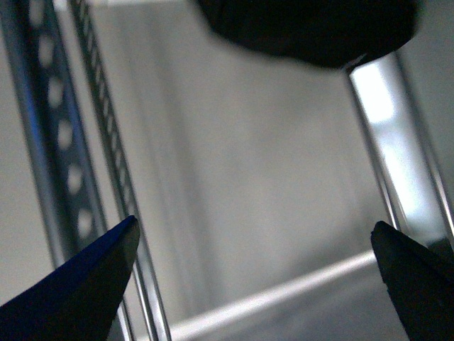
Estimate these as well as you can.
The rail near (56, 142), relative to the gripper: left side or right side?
The rail near (56, 142)? left.
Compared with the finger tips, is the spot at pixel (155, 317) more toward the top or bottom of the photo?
The spot at pixel (155, 317) is closer to the bottom edge than the finger tips.
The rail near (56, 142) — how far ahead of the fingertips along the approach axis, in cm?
About 19.8 centimeters, forward only.
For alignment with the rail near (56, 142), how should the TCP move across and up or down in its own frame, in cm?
It's 19.2 centimeters to the left and 5.4 centimeters down.
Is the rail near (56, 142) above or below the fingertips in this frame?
In the frame, the rail near (56, 142) is above the fingertips.
